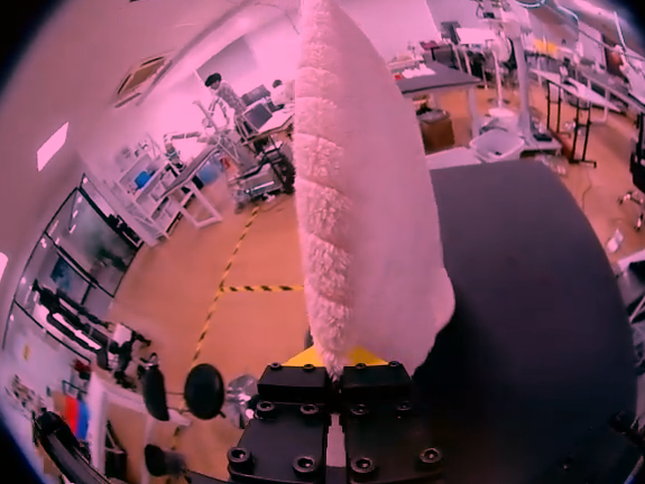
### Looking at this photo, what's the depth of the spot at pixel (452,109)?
approximately 2.35 meters

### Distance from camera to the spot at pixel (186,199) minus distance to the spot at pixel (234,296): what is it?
approximately 1.97 meters

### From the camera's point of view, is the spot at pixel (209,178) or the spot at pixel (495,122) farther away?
the spot at pixel (209,178)

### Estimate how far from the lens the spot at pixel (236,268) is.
approximately 1.97 meters

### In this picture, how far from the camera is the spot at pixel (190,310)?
approximately 1.91 meters

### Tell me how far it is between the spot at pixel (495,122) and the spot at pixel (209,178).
approximately 4.49 meters

